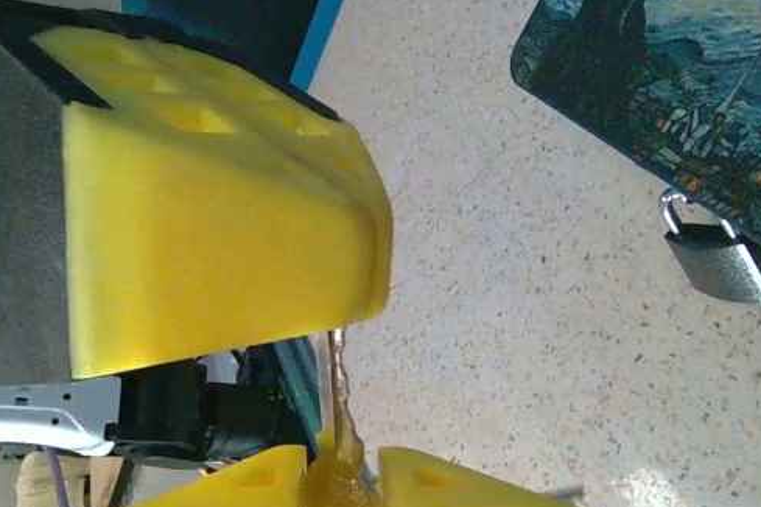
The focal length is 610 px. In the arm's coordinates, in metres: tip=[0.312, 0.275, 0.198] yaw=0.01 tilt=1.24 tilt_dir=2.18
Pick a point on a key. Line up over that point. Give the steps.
Key: at (349, 501)
Where the gripper would land: (344, 476)
Offset right in the picture ≈ 0.002 m
Offset up in the picture ≈ -0.004 m
Picture right, in the arm's axes = (cos(yaw), sin(yaw)) = (cos(0.01), sin(0.01)) = (1.000, 0.010)
Picture up, in the arm's axes = (-sin(yaw), cos(yaw)) = (-0.010, 1.000)
Move = offset right * picture right + offset up * picture up = 0.002 * (1.000, 0.010) + (-0.004) * (-0.010, 1.000) = (0.002, -0.004) m
Goal = tip + move = (0.312, 0.275) + (0.002, -0.004) = (0.314, 0.271) m
Length of the move = sqrt(0.002^2 + (-0.004)^2) = 0.004 m
Already lined up (within 0.02 m)? 0.004 < 0.02, so yes
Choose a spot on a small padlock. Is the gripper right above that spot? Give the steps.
Small padlock: at (721, 265)
Where the gripper would land: (344, 476)
Offset right in the picture ≈ -0.013 m, after correcting for the viewing angle (in raw pixels, the point is right of the landing spot)
Offset up in the picture ≈ 0.075 m
Picture right, in the arm's axes = (cos(yaw), sin(yaw)) = (cos(0.01), sin(0.01)) = (1.000, 0.010)
Picture up, in the arm's axes = (-sin(yaw), cos(yaw)) = (-0.010, 1.000)
Move = offset right * picture right + offset up * picture up = -0.013 * (1.000, 0.010) + 0.075 * (-0.010, 1.000) = (-0.014, 0.075) m
Goal = tip + move = (0.312, 0.275) + (-0.014, 0.075) = (0.298, 0.350) m
Length of the move = sqrt((-0.014)^2 + 0.075^2) = 0.076 m
Lined up (within 0.02 m)? 0.076 >= 0.02, so no
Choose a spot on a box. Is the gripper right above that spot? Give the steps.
Box: at (708, 41)
Where the gripper would land: (344, 476)
Offset right in the picture ≈ 0.025 m
Offset up in the picture ≈ 0.121 m
Picture right, in the arm's axes = (cos(yaw), sin(yaw)) = (cos(0.01), sin(0.01)) = (1.000, 0.010)
Picture up, in the arm's axes = (-sin(yaw), cos(yaw)) = (-0.010, 1.000)
Move = offset right * picture right + offset up * picture up = 0.025 * (1.000, 0.010) + 0.121 * (-0.010, 1.000) = (0.024, 0.121) m
Goal = tip + move = (0.312, 0.275) + (0.024, 0.121) = (0.336, 0.396) m
Length of the move = sqrt(0.024^2 + 0.121^2) = 0.123 m
Lined up (within 0.02 m)? 0.123 >= 0.02, so no
